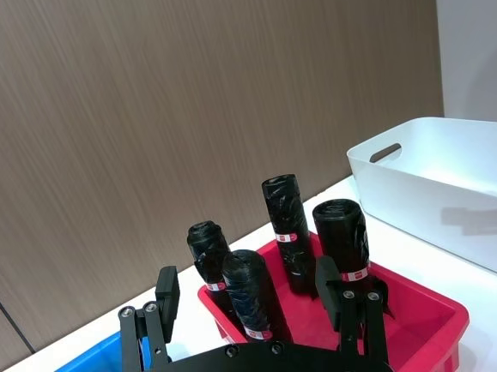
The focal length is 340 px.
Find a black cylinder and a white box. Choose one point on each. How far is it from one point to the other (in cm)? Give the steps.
Black cylinder: pixel (250, 286), depth ≈ 29.0 cm
White box: pixel (439, 188), depth ≈ 41.9 cm
Gap across the image ≈ 25.3 cm
Depth gap = 41.9 − 29.0 = 12.9 cm
Straight-line distance = √(gap across the image² + depth gap²) = √(25.3² + 12.9²) = 28.4 cm
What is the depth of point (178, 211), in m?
0.58
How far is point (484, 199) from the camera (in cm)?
36.9
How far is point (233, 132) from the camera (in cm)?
60.2
